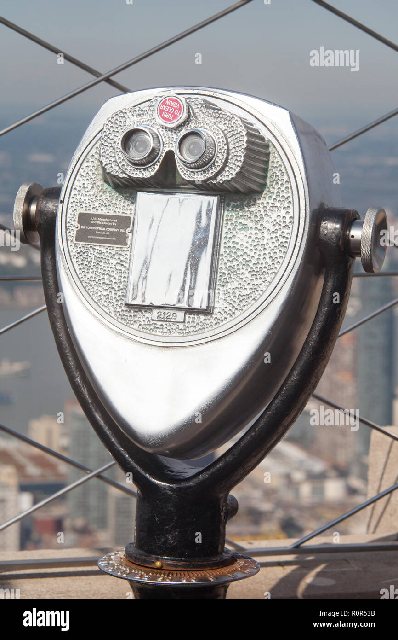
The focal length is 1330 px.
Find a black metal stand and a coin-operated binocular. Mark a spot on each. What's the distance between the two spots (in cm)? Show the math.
Black metal stand: at (181, 486), depth ≈ 217.3 cm
Coin-operated binocular: at (195, 306), depth ≈ 210.7 cm
Gap in the image plane ≈ 29.4 cm
Depth gap = 217.3 - 210.7 = 6.6 cm
Distance = √(gap in the image plane² + depth gap²) = √(29.4² + 6.6²) = 30.1 cm
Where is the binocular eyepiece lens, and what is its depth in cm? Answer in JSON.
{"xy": [141, 146], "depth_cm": 215.3}
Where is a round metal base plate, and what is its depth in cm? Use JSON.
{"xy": [178, 576], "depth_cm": 213.2}
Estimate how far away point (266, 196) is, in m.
2.107
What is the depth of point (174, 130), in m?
2.141
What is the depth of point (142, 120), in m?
2.159
